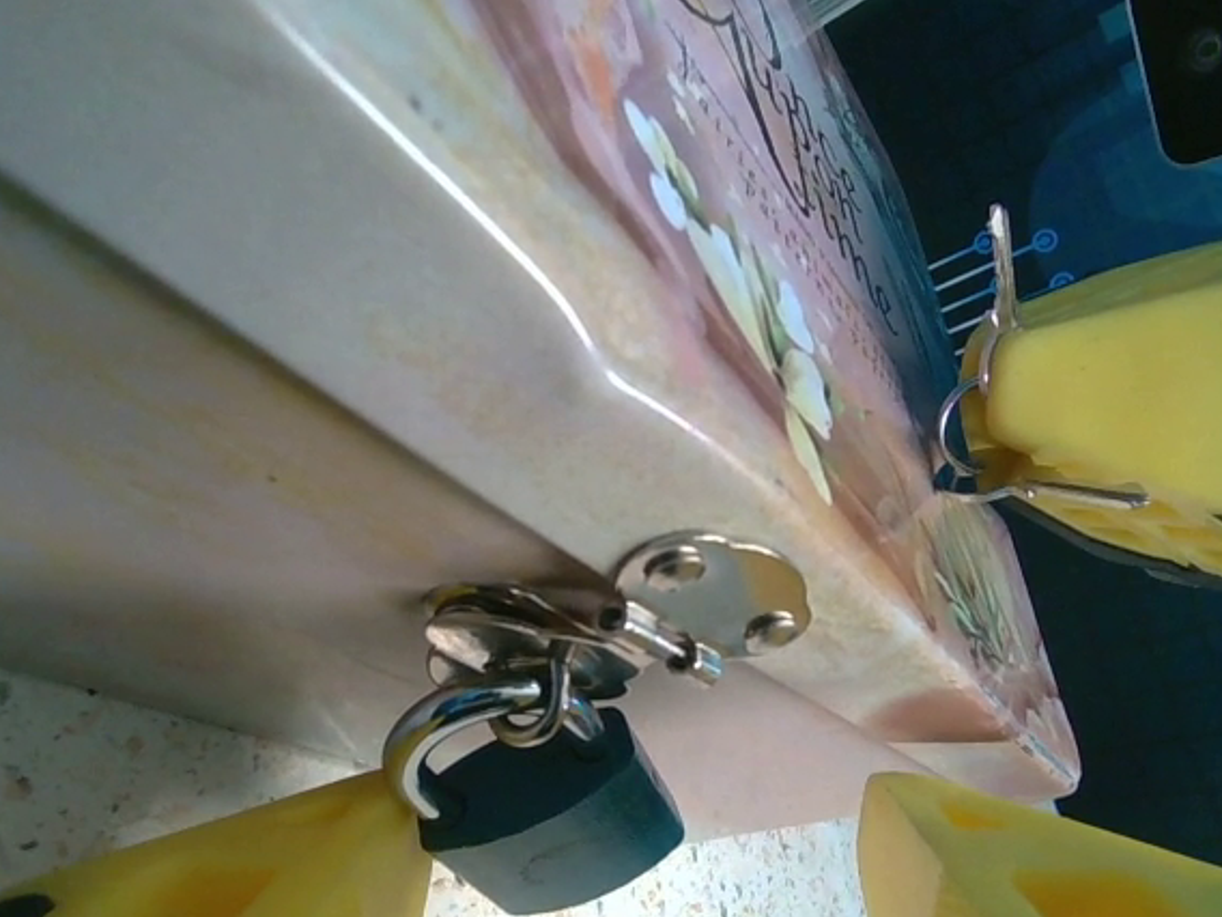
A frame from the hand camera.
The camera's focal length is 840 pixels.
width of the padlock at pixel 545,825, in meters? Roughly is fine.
about 0.02 meters

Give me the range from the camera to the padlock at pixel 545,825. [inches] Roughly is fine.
about 3 inches

